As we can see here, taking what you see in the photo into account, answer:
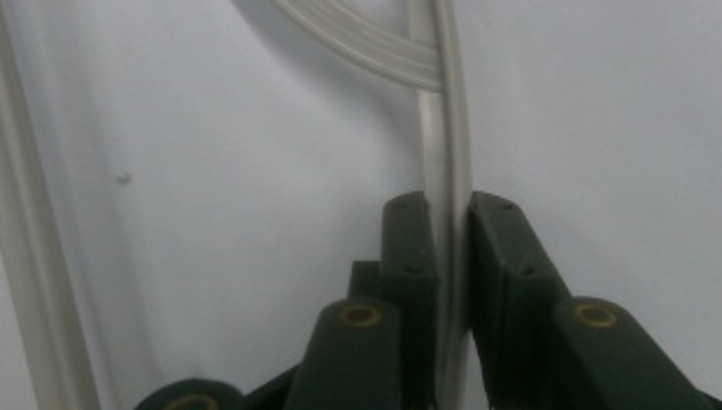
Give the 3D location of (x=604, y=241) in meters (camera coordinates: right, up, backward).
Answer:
(0.057, -0.008, -0.114)

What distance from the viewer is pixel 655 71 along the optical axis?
11.6 cm

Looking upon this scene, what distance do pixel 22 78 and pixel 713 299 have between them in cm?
16.2

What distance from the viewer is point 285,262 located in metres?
0.12

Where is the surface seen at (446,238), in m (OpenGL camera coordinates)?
(0.016, -0.006, -0.093)

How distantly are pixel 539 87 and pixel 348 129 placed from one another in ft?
0.16

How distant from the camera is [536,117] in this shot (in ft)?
0.38

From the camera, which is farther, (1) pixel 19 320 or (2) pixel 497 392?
(1) pixel 19 320

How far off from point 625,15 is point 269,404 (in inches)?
4.57

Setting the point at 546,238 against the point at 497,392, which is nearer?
the point at 497,392

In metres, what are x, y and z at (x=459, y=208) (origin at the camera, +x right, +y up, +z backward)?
(0.018, -0.001, -0.091)

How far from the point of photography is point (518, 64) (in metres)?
0.12

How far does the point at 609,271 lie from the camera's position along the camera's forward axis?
113 millimetres

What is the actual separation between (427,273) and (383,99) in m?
0.04

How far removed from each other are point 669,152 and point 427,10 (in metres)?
0.07

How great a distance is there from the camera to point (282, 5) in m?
0.10

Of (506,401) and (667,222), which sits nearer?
(506,401)

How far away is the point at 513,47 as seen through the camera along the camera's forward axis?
118 mm

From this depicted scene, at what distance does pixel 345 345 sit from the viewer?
0.06 meters

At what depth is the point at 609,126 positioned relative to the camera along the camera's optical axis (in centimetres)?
11.5
